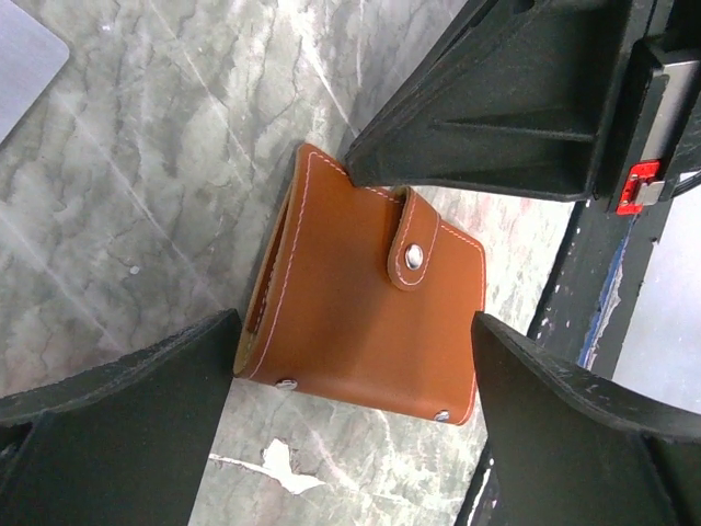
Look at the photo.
how far ahead along the gripper direction is the card holder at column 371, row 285
In cm, please.
Answer:
~2.2 cm
Where is the card holder left-right relative to the gripper fingers, and how far? In cm, please.
Answer:
0.7 cm to the right
